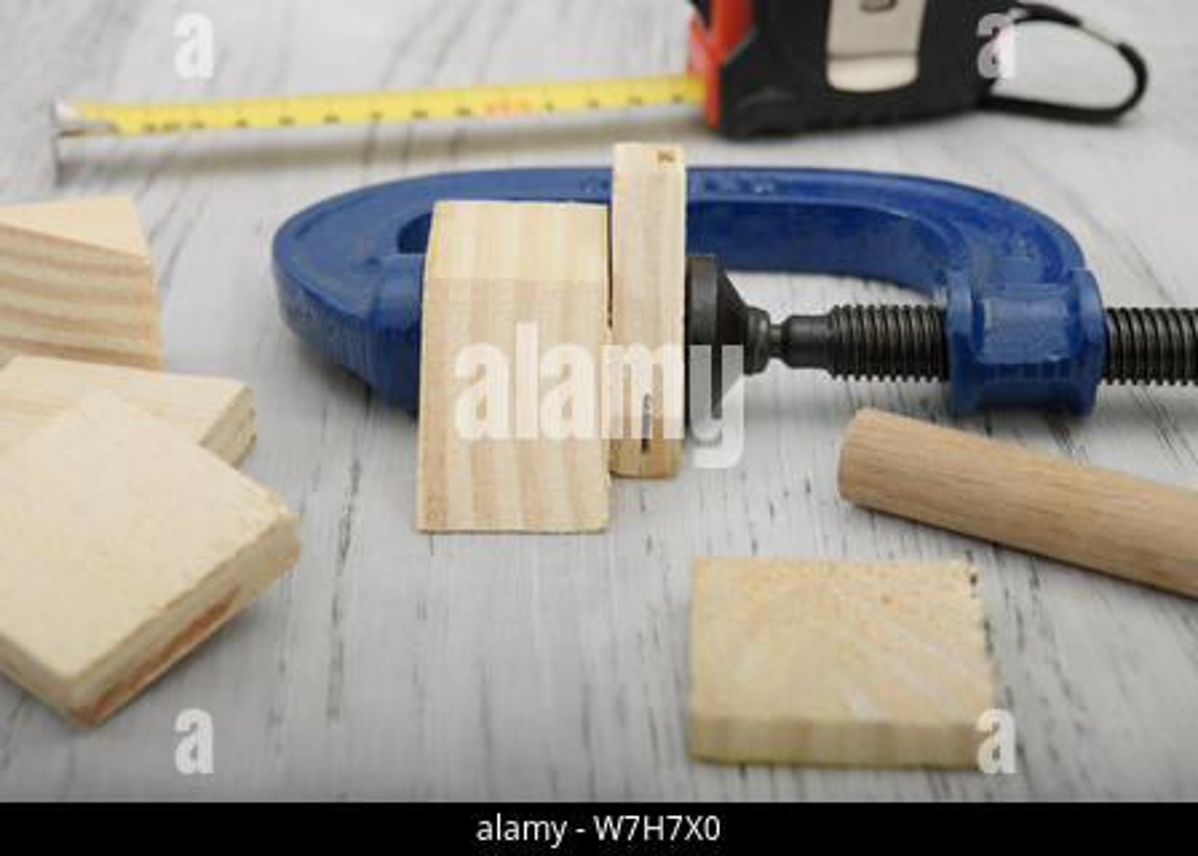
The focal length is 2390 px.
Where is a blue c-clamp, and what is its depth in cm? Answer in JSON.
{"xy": [739, 226], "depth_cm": 44.6}
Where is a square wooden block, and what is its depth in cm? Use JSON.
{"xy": [509, 370], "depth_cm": 37.1}
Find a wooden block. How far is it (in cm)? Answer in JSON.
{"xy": [648, 306], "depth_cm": 37.4}
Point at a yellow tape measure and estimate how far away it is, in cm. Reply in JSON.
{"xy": [370, 108], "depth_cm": 50.7}
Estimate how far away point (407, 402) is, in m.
0.40
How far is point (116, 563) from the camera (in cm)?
34.0
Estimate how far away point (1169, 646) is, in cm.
35.1
